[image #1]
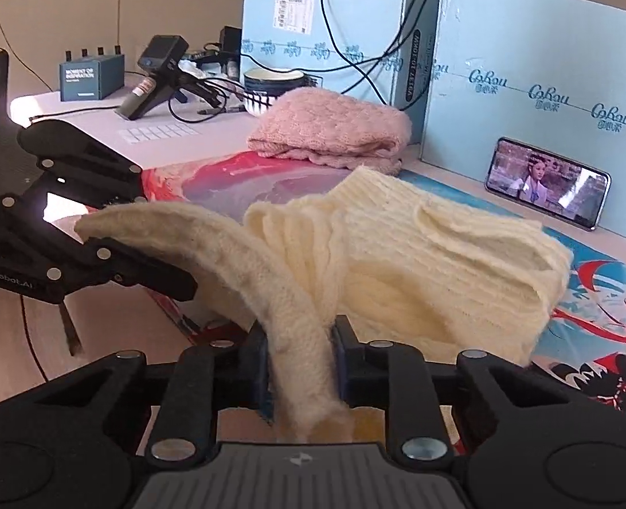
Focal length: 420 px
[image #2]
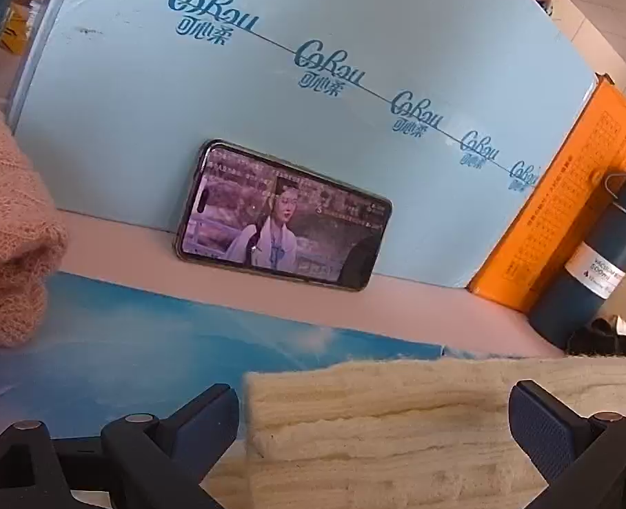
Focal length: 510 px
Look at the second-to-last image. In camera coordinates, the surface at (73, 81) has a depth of 32.8 inches.
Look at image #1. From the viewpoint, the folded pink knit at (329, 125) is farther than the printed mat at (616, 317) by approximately 9.2 inches.
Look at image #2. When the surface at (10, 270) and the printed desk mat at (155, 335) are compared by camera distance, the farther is the printed desk mat at (155, 335).
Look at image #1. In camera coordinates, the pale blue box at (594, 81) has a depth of 16.1 inches.
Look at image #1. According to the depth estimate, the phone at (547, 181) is 18.9 inches from the camera.
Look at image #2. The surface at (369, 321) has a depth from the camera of 14.4 inches.
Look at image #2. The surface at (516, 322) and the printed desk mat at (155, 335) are 17.3 inches apart.
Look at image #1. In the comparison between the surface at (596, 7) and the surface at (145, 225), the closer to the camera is the surface at (145, 225).
